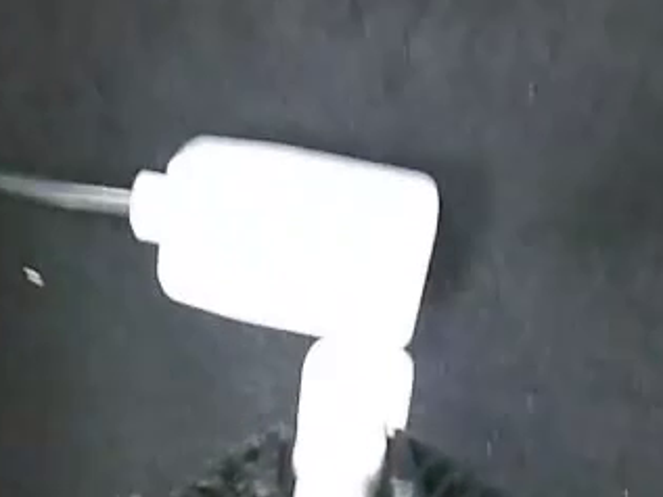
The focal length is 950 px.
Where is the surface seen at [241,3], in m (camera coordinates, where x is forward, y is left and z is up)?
(0.178, 0.016, 0.044)

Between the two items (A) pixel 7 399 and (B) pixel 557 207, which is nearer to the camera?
(B) pixel 557 207

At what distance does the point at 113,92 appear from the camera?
0.187 metres

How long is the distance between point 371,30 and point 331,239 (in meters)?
0.039

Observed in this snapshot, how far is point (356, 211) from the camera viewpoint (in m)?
0.172

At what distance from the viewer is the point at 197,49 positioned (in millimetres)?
182

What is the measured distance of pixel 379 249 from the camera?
0.172m

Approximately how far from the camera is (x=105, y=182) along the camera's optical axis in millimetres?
194

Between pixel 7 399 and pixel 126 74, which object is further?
pixel 7 399

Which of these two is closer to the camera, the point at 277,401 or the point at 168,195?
the point at 168,195

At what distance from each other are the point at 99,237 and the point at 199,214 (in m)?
0.030

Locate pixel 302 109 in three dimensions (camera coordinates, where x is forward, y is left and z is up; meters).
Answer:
(0.184, 0.005, 0.026)

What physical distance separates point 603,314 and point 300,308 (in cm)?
6.3

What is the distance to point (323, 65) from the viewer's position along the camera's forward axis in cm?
18.0

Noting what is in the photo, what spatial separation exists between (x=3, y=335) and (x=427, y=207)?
9.9 centimetres

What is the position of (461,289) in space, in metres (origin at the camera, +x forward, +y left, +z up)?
(0.194, -0.027, -0.008)

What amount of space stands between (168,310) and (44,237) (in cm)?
2.8

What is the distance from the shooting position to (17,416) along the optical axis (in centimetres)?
21.7

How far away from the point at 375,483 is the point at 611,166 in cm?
8.9

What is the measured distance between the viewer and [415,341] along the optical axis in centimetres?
19.9

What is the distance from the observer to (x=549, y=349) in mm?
196
